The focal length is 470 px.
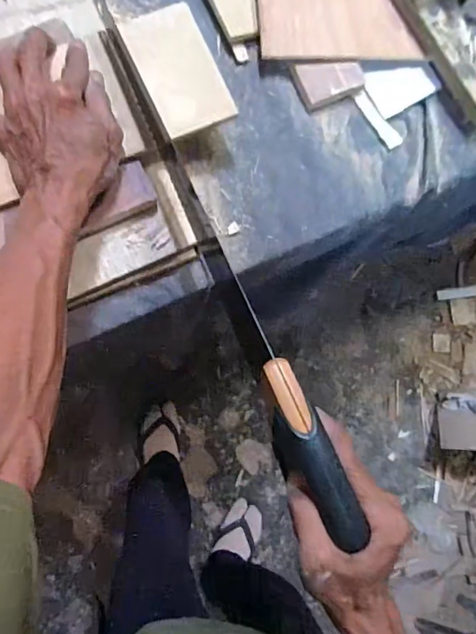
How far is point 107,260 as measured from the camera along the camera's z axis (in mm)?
432

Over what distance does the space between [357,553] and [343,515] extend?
0.082ft

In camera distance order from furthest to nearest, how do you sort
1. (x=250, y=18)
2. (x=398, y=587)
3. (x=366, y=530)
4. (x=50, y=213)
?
(x=398, y=587) → (x=250, y=18) → (x=50, y=213) → (x=366, y=530)

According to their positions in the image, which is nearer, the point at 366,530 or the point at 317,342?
the point at 366,530

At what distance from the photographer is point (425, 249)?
1315 millimetres

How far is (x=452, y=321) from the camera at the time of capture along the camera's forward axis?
1.322 metres

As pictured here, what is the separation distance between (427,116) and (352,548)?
1.427 ft

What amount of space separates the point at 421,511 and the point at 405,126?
107.9 cm

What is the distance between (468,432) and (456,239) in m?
0.521

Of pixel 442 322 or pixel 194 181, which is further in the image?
pixel 442 322

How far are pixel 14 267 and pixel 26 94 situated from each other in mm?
155

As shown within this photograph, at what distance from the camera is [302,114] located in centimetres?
49.9

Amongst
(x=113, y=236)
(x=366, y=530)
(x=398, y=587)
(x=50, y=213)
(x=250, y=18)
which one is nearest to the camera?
(x=366, y=530)

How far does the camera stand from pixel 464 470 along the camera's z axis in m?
1.272

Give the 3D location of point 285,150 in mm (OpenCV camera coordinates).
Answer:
(46, -168, 496)

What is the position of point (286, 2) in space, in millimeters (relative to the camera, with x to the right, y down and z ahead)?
(46, -310, 490)

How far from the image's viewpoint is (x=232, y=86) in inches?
19.71

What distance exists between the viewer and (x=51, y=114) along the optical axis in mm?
362

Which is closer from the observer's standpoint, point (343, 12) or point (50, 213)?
point (50, 213)

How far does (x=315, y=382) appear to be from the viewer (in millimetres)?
1260

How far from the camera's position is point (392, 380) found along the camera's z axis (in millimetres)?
1290

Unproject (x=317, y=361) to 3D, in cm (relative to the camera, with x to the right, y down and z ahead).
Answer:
(20.4, 12.5, 125.6)

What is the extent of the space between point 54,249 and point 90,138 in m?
0.105
